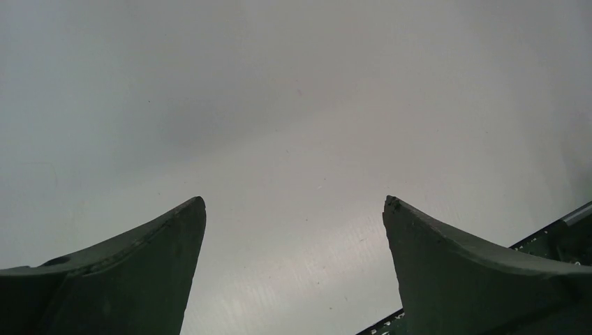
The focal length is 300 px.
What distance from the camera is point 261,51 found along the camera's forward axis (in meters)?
0.294

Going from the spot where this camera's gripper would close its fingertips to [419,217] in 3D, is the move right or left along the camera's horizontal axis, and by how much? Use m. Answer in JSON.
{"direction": "right", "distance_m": 0.047}

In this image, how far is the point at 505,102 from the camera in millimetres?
354

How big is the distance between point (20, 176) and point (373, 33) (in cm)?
35.7

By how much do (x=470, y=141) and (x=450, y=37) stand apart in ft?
0.395

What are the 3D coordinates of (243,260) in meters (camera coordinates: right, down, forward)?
(-0.052, 0.089, 0.291)

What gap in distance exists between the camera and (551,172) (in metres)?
0.369

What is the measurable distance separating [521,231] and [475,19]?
0.846ft

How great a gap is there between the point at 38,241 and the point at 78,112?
0.117 metres

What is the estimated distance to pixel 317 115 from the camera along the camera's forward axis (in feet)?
1.004

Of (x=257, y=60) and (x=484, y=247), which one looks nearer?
(x=484, y=247)

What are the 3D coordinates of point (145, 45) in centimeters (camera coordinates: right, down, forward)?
(-13.9, -11.3, 27.2)

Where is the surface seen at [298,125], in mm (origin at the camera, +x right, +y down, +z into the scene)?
(1, -43, 302)

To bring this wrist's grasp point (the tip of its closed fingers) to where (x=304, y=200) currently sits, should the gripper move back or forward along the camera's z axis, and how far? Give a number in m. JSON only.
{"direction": "forward", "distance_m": 0.154}

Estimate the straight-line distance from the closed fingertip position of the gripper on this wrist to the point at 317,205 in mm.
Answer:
160

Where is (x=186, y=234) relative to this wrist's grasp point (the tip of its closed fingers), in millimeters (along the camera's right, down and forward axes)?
(-44, 9, -27)

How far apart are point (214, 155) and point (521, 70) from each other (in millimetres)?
371

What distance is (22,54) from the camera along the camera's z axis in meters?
0.252

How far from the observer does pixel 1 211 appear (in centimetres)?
24.9

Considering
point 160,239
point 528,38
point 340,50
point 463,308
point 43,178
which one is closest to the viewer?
point 463,308

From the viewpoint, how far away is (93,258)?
0.252 feet

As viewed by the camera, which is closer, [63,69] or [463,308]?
[463,308]

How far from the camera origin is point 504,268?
0.209ft

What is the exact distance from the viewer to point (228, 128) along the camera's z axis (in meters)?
0.287

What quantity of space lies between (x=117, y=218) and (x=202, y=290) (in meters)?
0.102

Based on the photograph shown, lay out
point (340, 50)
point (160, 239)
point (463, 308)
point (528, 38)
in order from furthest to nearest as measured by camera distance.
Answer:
point (528, 38) → point (340, 50) → point (160, 239) → point (463, 308)

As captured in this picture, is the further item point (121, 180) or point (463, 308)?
point (121, 180)
